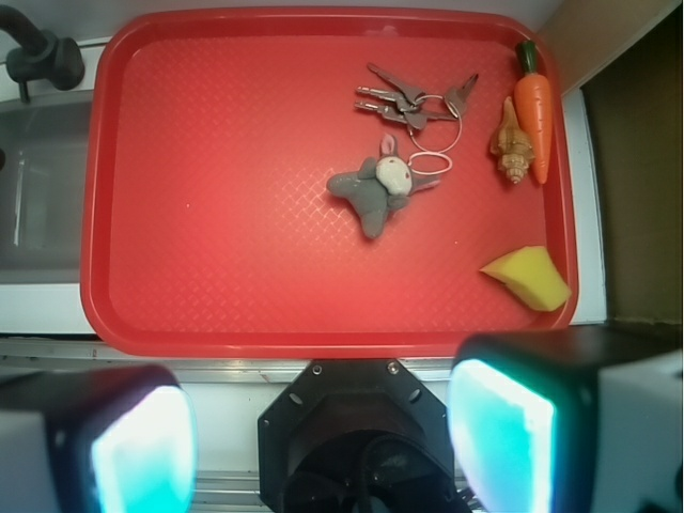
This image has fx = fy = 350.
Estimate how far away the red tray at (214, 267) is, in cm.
30.0
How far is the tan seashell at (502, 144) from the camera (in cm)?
27.8
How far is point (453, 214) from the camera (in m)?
0.30
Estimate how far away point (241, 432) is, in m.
0.29
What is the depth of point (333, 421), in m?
0.21
